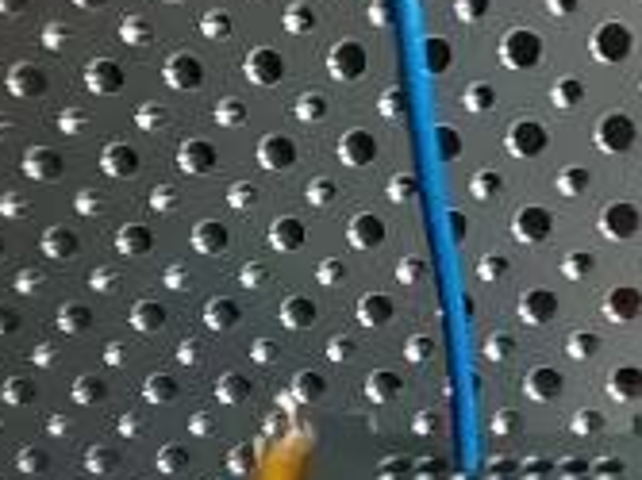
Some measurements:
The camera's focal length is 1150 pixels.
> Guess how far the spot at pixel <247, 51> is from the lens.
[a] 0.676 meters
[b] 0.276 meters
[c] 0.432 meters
[b] 0.276 meters
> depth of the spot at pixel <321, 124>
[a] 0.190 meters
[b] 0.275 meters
[b] 0.275 meters
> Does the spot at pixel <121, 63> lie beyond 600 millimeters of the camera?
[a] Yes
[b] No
[b] No
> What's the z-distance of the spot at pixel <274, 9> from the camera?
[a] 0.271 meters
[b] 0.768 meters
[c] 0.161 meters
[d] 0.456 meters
[a] 0.271 meters
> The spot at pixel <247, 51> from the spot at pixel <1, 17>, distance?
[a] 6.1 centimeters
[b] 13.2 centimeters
[a] 6.1 centimeters
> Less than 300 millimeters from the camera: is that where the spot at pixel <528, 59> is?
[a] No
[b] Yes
[b] Yes
